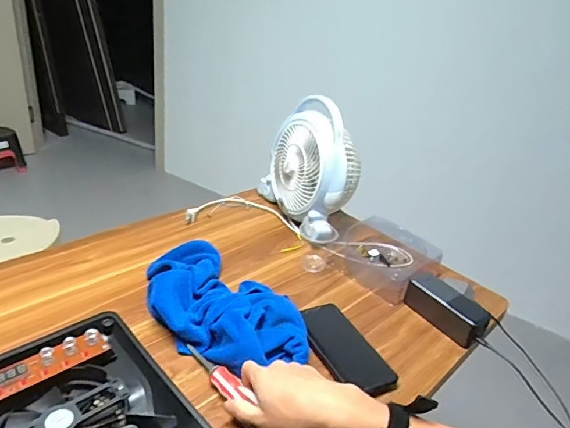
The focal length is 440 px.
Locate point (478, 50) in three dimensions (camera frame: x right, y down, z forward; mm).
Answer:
(316, -267, 718)

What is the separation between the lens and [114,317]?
1.843 ft

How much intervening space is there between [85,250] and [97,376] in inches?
13.52

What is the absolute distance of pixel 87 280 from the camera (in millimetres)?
715

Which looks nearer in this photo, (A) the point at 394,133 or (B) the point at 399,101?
(B) the point at 399,101

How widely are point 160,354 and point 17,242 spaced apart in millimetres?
898

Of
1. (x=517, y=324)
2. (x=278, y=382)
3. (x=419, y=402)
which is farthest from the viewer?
(x=517, y=324)

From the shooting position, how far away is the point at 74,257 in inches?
30.19

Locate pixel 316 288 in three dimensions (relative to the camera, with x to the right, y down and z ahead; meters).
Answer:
(0.053, 0.128, 0.754)

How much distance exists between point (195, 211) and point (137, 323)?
13.11 inches

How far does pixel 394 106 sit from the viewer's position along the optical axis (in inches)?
45.45

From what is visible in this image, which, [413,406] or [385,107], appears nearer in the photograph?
[413,406]

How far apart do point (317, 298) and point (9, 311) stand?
18.27 inches

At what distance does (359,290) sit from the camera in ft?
2.548

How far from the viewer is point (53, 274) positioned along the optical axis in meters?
0.722

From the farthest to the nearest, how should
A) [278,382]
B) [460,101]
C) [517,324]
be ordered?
[517,324]
[460,101]
[278,382]

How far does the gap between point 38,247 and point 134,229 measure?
56.7cm

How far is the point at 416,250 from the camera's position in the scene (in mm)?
895

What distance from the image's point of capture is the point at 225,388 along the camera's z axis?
1.751ft

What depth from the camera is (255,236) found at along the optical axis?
0.883 meters

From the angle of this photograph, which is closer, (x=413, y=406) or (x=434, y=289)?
(x=413, y=406)

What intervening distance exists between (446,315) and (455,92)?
0.471 meters

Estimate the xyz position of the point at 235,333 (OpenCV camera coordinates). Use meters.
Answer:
(-0.064, 0.156, 0.574)
